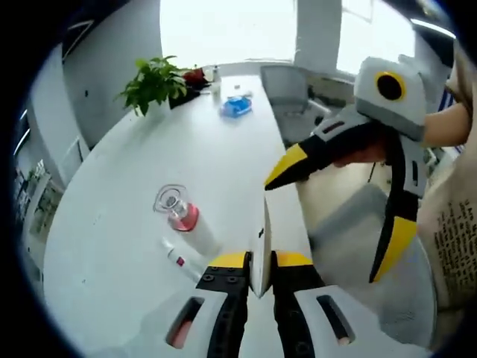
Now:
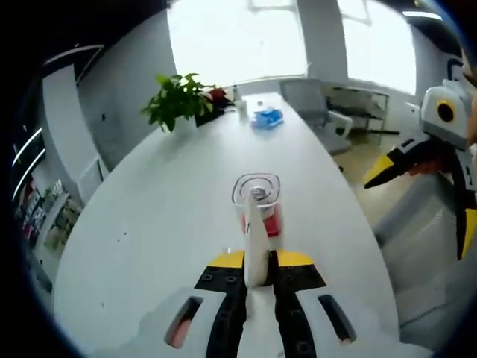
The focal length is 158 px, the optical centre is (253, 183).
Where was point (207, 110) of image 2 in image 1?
[181, 94]
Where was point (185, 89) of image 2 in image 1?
[160, 73]
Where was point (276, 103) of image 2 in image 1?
[255, 88]
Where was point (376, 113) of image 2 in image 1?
hidden
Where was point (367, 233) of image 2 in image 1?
[302, 234]
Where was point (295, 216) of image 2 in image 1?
[236, 208]
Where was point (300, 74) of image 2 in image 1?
[287, 60]
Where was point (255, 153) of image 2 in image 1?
[215, 142]
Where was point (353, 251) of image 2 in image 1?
[283, 248]
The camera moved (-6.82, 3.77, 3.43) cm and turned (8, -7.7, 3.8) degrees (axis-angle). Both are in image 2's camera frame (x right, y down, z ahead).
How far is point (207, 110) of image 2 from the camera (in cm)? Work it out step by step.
In image 1: (181, 94)
Lens distortion: too large to triangulate
Depth by eye ≈ 78.6 cm
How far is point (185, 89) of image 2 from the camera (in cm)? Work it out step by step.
In image 1: (160, 73)
Lens distortion: too large to triangulate
Depth by eye ≈ 62.6 cm
